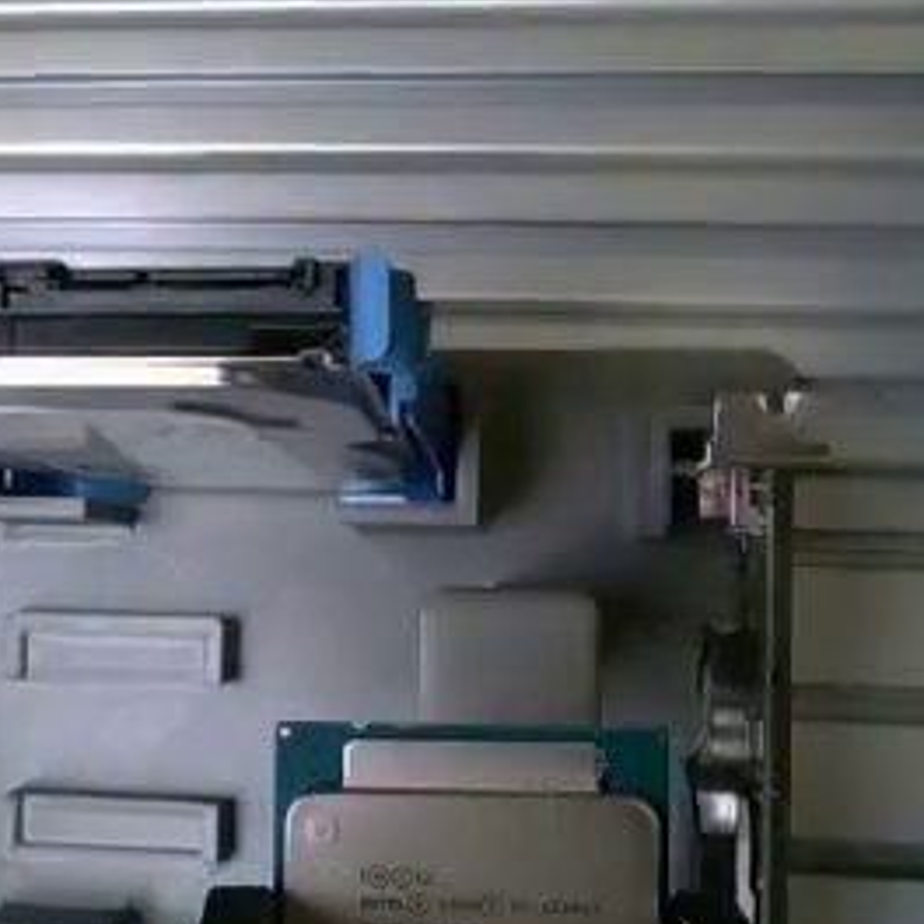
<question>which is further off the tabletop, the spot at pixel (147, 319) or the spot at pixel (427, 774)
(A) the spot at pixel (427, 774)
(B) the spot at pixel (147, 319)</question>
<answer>(A)</answer>
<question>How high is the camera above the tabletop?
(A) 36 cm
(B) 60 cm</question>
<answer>(A)</answer>
